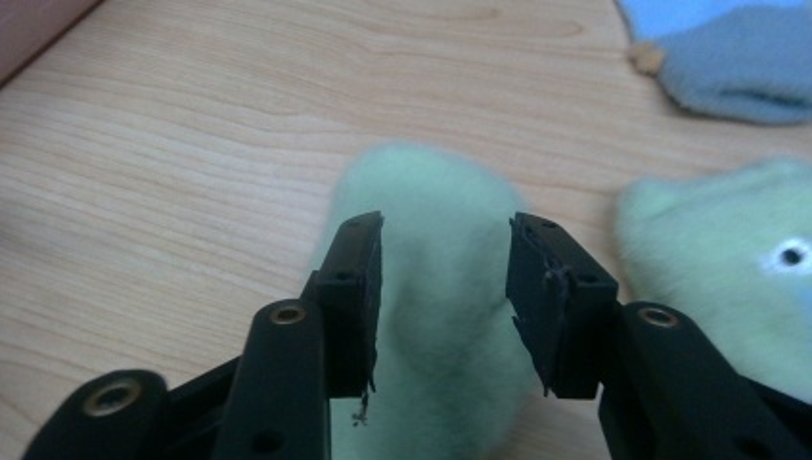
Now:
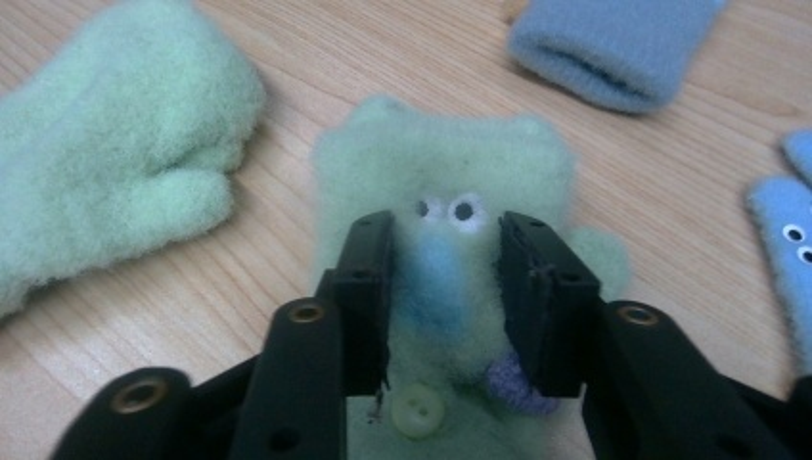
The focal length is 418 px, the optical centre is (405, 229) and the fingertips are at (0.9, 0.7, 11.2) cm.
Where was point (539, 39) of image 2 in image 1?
[721, 87]
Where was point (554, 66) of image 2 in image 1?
[729, 103]
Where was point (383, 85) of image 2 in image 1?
[583, 162]
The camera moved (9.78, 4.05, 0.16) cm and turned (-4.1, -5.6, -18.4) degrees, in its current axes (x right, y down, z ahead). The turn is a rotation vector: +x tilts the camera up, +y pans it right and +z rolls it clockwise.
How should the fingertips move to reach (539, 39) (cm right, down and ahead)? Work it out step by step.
Match in image 1: (721, 87)
Lens distortion: small
With the camera's turn undone = (721, 87) rotated by (4.1, 5.6, 18.4) degrees = (836, 166)
Disparity in x = 836 - 539 = 297 px
Pixels from centre = 836 - 405 = 431 px
Depth = (focal length * move right - pixels from centre * move ahead) / disparity = (418 * 9.78 - 431 * 0.16) / 297 = (4088.04 - 68.96) / 297 = 4019.08 / 297 = 13.5 cm
Right of the camera = (x - centre x) * depth / focal length = (539 - 405) * 13.5 / 418 = 4.3 cm
Down from the camera = (y - centre y) * depth / focal length = (39 - 229) * 13.5 / 418 = -6.1 cm
Offset = (right, down, depth) - fingertips = (4.3, -6.1, 13.5) - (0.9, 0.7, 11.2) = (3.4, -6.8, 2.3) cm
Between the fingers? no
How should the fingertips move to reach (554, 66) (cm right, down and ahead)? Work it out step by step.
Match in image 1: (729, 103)
Lens distortion: small
With the camera's turn undone = (729, 103) rotated by (4.1, 5.6, 18.4) degrees = (838, 186)
Disparity in x = 838 - 554 = 284 px
Pixels from centre = 838 - 405 = 433 px
Depth = (focal length * move right - pixels from centre * move ahead) / disparity = (418 * 9.78 - 433 * 0.16) / 284 = (4088.04 - 69.28) / 284 = 4018.76 / 284 = 14.2 cm
Right of the camera = (x - centre x) * depth / focal length = (554 - 405) * 14.2 / 418 = 5.1 cm
Down from the camera = (y - centre y) * depth / focal length = (66 - 229) * 14.2 / 418 = -5.5 cm
Offset = (right, down, depth) - fingertips = (5.1, -5.5, 14.2) - (0.9, 0.7, 11.2) = (4.2, -6.2, 3.0) cm
Between the fingers? no
